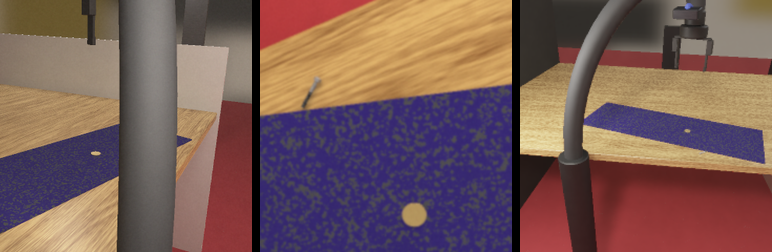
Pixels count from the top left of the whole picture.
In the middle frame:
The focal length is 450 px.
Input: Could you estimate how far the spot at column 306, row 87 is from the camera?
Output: 40.9 cm.
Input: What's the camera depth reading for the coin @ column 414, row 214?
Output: 41.5 cm.
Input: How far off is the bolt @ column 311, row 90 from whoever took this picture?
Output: 40.4 cm.
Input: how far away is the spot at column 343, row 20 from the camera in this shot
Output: 39.8 cm.
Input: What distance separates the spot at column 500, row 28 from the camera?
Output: 39.2 cm.
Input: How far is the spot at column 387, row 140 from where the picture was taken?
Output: 40.8 cm.
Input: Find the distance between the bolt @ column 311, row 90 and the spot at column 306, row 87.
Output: 0.8 cm.
